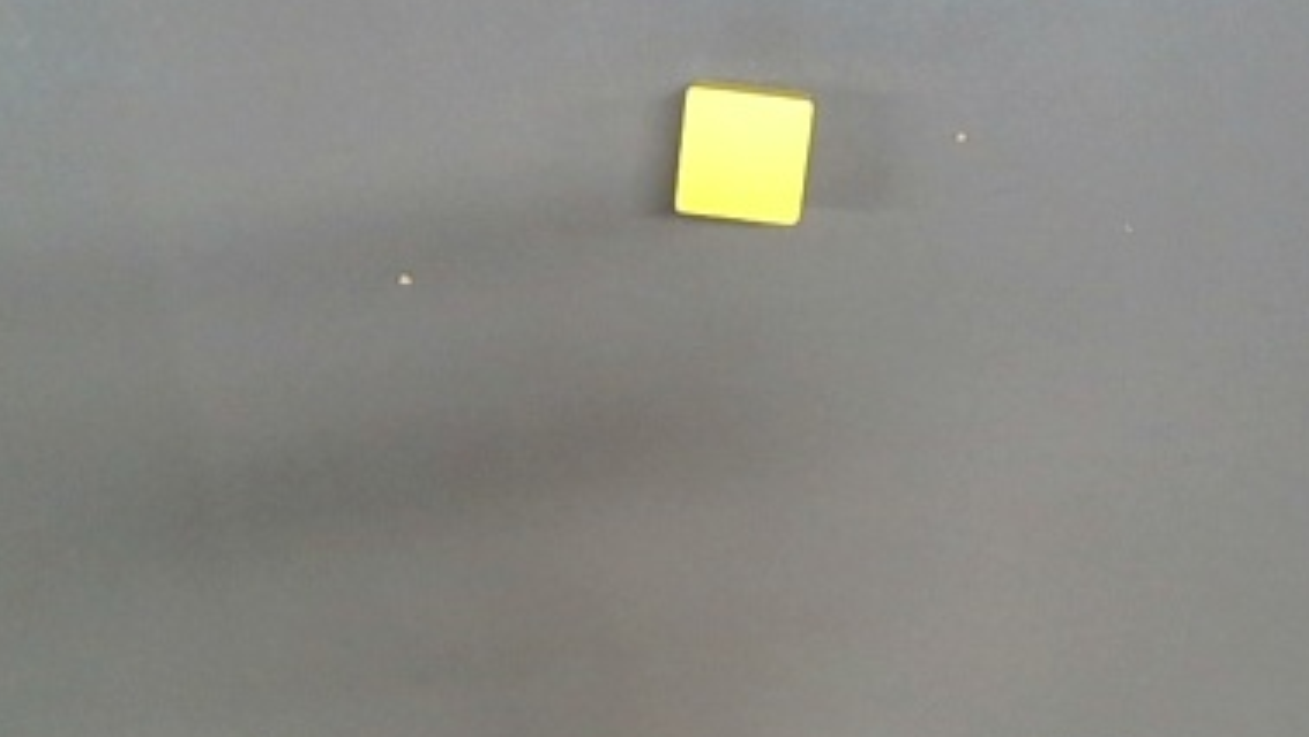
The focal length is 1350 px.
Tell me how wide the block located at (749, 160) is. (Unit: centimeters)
around 5.1 centimeters
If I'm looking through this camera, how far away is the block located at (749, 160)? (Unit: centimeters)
around 52.2 centimeters
